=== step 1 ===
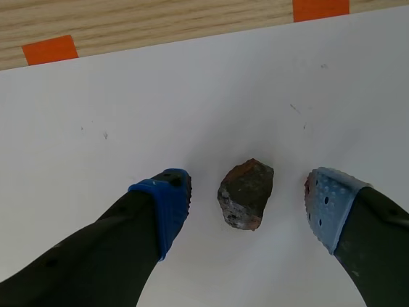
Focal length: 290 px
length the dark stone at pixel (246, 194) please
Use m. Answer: 0.028 m
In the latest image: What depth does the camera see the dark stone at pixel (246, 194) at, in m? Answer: 0.106 m
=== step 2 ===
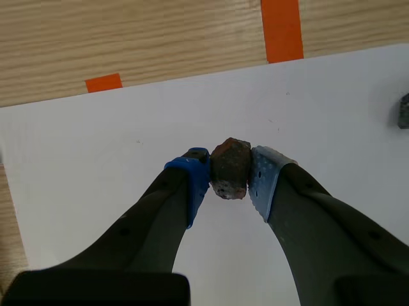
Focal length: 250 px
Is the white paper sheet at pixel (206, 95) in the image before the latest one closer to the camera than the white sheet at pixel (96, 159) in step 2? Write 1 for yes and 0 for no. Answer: 1
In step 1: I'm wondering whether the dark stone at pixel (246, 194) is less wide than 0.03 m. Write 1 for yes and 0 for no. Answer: 1
